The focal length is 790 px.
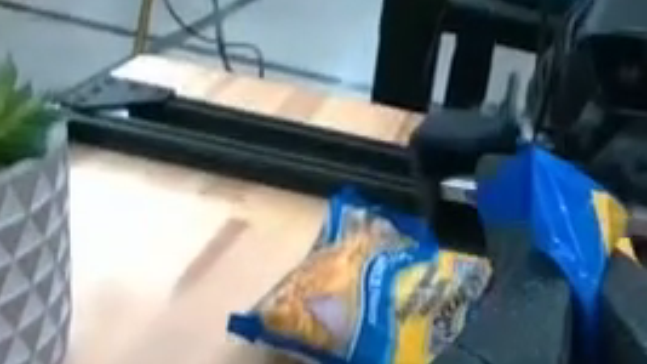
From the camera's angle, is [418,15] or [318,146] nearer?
[318,146]

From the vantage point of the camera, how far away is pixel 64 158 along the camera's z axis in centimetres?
36.9

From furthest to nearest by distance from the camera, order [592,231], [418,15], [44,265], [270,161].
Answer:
[418,15], [270,161], [44,265], [592,231]

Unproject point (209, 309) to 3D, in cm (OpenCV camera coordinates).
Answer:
(-6.0, 7.0, 46.8)

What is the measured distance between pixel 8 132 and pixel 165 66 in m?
0.397

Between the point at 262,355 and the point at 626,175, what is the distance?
237mm

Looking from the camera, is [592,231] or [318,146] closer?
[592,231]

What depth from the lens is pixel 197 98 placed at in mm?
682

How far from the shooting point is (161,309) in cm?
46.6

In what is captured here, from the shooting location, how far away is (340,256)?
457mm

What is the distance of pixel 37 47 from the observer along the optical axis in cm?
297.4

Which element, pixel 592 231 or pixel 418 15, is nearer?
pixel 592 231

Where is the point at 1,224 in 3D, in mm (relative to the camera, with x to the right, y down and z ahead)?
(-119, 15, 336)

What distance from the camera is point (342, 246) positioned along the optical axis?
46.6cm

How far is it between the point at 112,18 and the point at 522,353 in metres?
3.378

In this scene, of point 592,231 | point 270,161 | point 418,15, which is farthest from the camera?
point 418,15

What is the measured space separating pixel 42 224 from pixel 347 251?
16.6cm

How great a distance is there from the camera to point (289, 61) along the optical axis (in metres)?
3.091

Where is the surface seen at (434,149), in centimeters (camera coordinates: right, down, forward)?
(4.3, -1.2, 29.9)

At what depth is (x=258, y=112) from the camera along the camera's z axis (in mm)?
672

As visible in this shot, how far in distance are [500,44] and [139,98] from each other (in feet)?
1.433

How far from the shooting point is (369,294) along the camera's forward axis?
426 mm

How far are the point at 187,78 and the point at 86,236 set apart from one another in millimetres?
234
